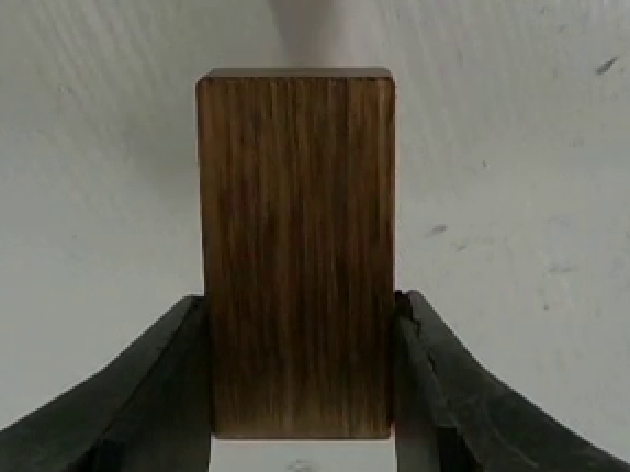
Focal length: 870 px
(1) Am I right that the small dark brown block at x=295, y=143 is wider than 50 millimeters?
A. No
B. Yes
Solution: A. No
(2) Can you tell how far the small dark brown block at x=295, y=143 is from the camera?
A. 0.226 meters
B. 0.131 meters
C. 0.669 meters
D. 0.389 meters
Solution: B. 0.131 meters
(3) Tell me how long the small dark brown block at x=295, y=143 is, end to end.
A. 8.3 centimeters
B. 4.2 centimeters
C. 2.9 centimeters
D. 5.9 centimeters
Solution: D. 5.9 centimeters
